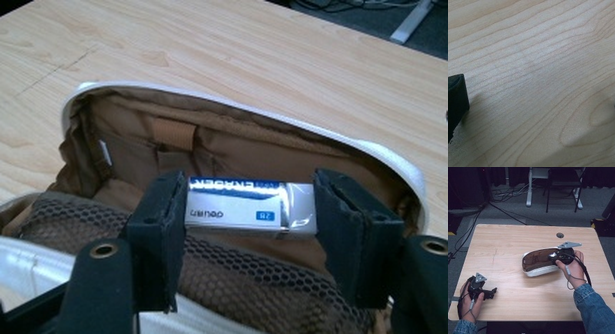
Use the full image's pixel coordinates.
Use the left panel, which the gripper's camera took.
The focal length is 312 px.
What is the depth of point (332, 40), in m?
0.37
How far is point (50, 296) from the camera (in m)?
0.06
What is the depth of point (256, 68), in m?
0.34
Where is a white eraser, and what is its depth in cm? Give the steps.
Location: (242, 204)
Edges: (250, 230), (253, 180)
Apparent size = √((253 - 250)² + (230 - 180)²) = 50 px
Real size ≈ 1.6 cm
Depth = focal length · real size / apparent size = 312 · 1.6 / 50 = 10.0 cm
